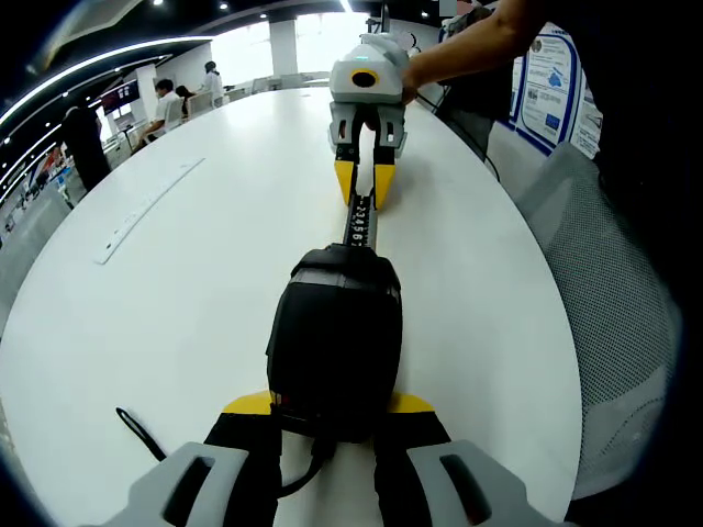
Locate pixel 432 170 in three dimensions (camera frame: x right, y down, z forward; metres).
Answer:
(0.149, -0.175, 0.324)

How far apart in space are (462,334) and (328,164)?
293 mm

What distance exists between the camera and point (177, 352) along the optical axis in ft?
0.469

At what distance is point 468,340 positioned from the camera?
0.502ft

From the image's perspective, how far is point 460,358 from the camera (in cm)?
14.5

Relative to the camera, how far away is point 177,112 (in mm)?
2250

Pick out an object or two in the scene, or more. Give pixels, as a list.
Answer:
- grey mesh chair [615,276]

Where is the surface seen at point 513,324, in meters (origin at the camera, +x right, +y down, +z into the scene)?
(0.152, 0.039, 0.159)

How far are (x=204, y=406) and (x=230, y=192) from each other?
264mm

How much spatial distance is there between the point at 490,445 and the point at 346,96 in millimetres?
342

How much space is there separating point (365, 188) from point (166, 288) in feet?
0.830

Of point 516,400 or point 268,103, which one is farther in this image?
point 268,103

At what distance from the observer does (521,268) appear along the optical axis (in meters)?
0.198

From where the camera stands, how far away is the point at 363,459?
0.107 m

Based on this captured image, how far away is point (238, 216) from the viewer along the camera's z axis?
0.792 ft

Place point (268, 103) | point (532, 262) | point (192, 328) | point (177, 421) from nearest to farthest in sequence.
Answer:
point (177, 421)
point (192, 328)
point (532, 262)
point (268, 103)

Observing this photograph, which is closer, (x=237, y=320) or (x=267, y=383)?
(x=267, y=383)

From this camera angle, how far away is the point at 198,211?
255 mm
